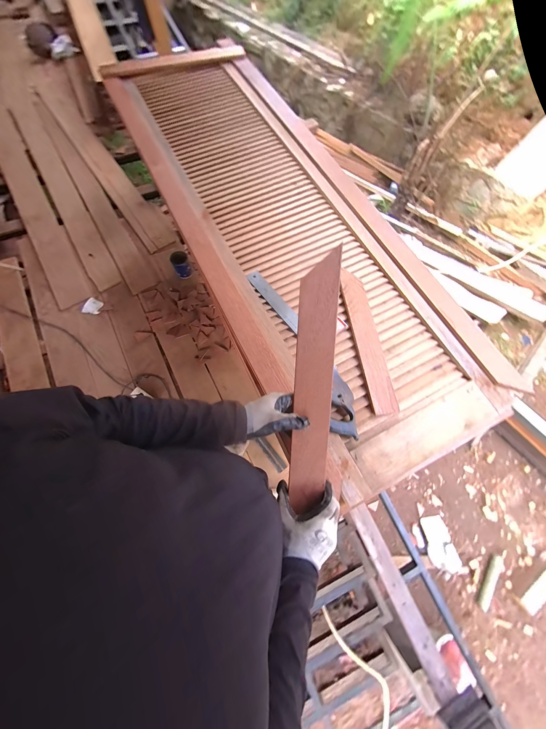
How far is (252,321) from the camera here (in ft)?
2.155

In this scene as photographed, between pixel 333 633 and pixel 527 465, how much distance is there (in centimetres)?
180.8

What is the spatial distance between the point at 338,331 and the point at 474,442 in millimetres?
1957

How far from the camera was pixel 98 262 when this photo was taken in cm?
157.2

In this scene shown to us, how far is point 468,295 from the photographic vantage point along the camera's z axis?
2.148 meters

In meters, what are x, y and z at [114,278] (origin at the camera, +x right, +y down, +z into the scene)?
(-1.025, -0.553, 1.554)

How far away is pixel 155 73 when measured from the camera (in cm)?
96.6

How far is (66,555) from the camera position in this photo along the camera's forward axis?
7.64 inches

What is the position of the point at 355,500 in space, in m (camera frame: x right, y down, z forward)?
(0.182, 0.300, 0.533)

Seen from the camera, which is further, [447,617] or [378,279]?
[447,617]

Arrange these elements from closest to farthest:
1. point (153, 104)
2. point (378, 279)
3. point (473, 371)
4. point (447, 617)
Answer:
point (473, 371)
point (378, 279)
point (153, 104)
point (447, 617)

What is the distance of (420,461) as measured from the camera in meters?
0.556

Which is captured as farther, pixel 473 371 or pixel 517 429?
pixel 517 429

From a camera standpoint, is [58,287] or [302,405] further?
[58,287]

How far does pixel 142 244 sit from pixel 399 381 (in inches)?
72.21

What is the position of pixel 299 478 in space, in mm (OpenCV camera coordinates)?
(47, 203, 428)

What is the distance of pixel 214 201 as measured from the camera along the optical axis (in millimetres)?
809

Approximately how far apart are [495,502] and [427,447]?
1.933 metres

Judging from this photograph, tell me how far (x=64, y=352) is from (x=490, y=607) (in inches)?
123.80

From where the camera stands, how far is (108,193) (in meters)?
1.837

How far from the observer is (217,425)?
0.389m

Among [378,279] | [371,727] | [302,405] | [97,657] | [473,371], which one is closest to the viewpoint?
[97,657]

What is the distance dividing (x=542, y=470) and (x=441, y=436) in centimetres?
211.1
